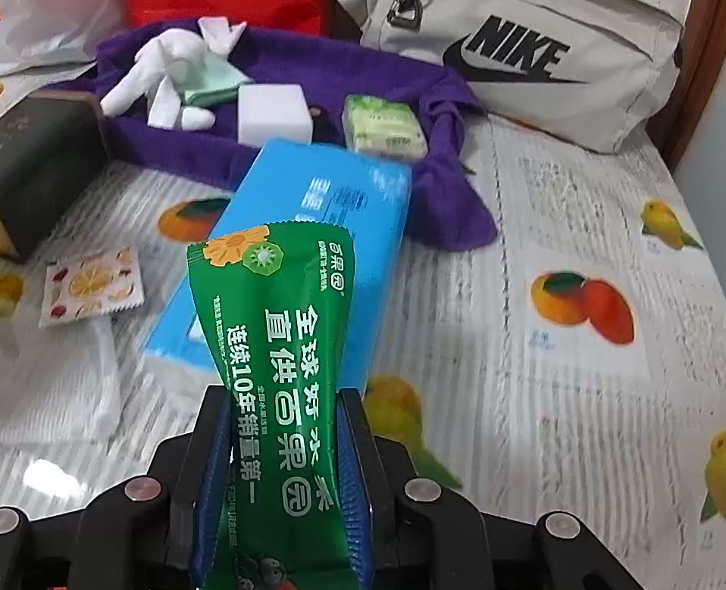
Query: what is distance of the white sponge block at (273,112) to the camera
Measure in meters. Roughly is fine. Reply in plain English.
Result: I'd estimate 0.30 metres.
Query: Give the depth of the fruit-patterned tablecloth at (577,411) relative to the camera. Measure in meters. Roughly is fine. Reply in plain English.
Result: Maybe 0.24 metres.
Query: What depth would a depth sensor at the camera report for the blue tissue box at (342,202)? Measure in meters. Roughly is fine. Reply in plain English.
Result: About 0.23 metres.
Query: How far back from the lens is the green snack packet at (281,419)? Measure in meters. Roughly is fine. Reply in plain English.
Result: The green snack packet at (281,419) sits about 0.12 metres away.
